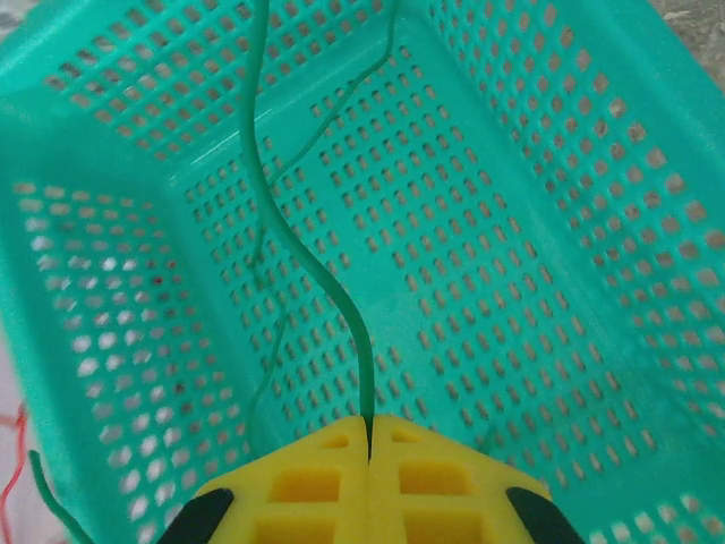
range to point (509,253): 0.234 metres
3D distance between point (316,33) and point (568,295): 0.198 metres
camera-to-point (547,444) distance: 0.219 metres
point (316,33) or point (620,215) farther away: point (316,33)
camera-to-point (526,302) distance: 0.228 metres
